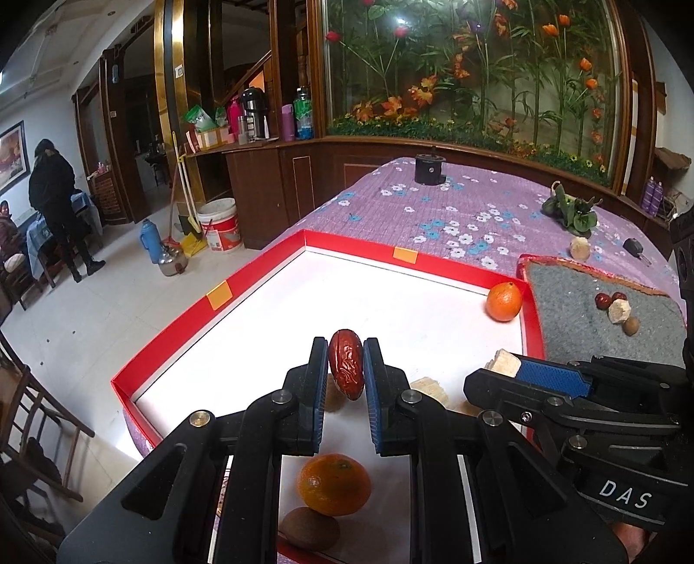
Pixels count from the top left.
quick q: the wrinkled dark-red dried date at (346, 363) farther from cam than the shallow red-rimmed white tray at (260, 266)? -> no
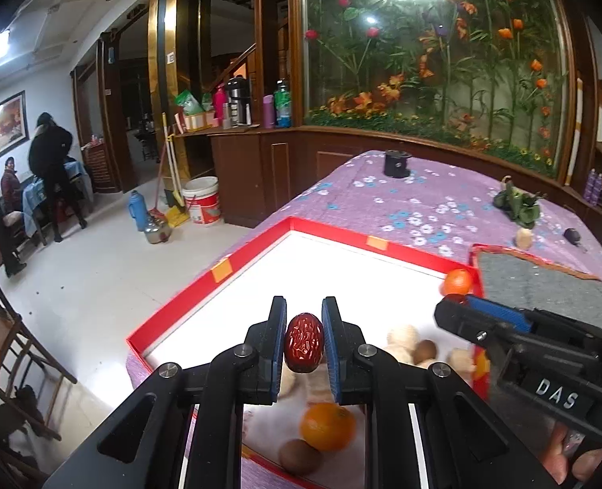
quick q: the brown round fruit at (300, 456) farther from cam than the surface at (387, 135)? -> no
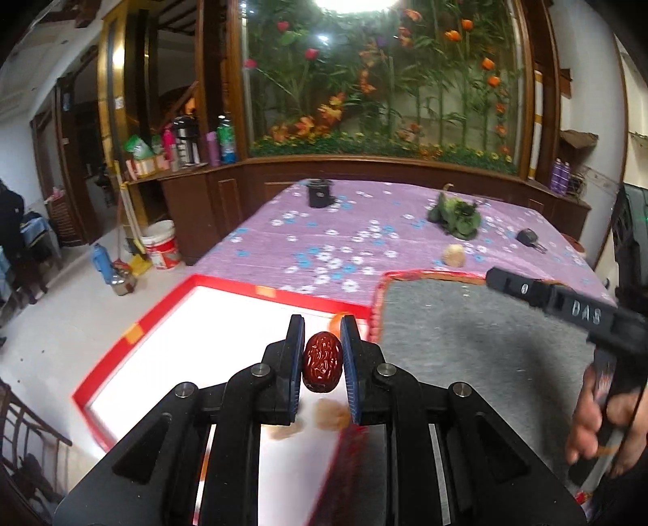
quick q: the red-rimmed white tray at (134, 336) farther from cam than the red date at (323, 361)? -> yes
